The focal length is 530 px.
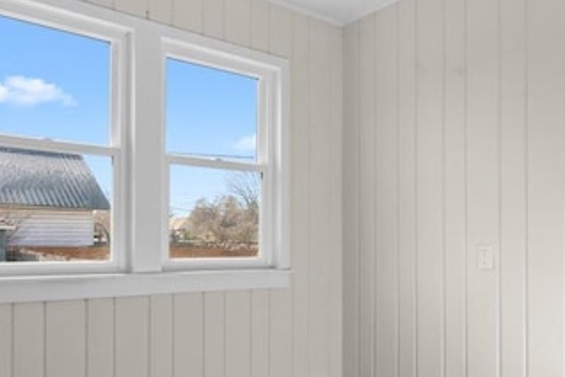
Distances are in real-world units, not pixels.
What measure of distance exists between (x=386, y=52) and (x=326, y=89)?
1.60 ft

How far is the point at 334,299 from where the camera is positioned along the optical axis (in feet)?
12.5

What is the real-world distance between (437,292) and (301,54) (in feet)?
6.01

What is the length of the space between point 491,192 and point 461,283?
0.55m

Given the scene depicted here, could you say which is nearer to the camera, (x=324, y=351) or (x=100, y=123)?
(x=100, y=123)

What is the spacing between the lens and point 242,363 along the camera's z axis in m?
3.25

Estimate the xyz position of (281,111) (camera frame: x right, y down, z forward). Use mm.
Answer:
(-8, -499, 3641)

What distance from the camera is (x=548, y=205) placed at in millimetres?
2726

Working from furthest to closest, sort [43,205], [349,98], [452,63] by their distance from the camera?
[349,98] > [452,63] > [43,205]

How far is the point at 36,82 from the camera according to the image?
2738 mm

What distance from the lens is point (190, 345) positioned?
3.04 m

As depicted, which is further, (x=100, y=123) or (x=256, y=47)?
(x=256, y=47)

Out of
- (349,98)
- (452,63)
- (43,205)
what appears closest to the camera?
(43,205)

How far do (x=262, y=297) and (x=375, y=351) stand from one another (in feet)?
2.86

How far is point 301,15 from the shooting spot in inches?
150

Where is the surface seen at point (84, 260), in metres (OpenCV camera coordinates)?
(-1.05, 0.39, 2.78)

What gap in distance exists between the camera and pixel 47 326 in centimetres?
253

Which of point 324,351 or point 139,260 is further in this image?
point 324,351

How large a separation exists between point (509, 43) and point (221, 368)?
245cm

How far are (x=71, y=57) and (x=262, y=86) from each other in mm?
1253

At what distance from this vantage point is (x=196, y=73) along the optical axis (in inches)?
132

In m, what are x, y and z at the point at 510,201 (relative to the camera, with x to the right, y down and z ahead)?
(1.22, 0.08, 2.88)

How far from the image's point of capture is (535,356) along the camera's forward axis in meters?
2.69
